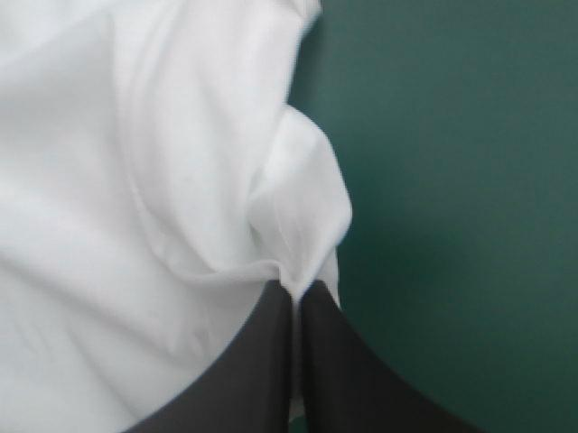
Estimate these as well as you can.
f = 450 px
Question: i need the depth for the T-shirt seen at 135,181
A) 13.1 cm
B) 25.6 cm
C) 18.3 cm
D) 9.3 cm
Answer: C)

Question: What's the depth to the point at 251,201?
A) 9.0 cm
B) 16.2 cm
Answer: B)

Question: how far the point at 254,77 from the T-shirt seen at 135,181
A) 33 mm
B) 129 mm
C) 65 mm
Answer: C)

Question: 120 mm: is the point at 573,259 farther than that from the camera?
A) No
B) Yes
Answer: B)

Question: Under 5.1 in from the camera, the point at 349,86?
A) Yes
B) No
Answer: B)

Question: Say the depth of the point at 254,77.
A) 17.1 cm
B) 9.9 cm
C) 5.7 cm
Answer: A)

